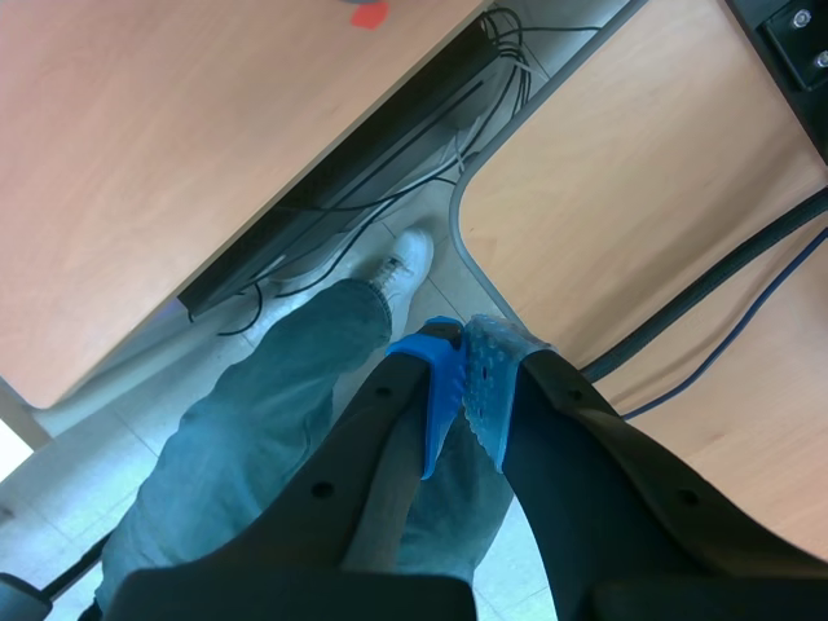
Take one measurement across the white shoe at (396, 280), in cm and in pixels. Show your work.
Actual span: about 9.2 cm
Edges: (377, 272), (416, 289)
Apparent span = sqrt((416 - 377)^2 + (289 - 272)^2) = 43 px
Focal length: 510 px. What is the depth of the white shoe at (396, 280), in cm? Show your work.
Depth = focal length * actual span / apparent span = 510 * 9.2 / 43 = 109.1 cm
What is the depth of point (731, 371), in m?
0.40
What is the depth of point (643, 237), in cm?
37.9
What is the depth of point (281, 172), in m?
0.42
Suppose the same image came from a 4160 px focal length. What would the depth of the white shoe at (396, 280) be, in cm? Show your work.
Depth = focal length * actual span / apparent span = 4160 * 9.2 / 43 = 890.0 cm
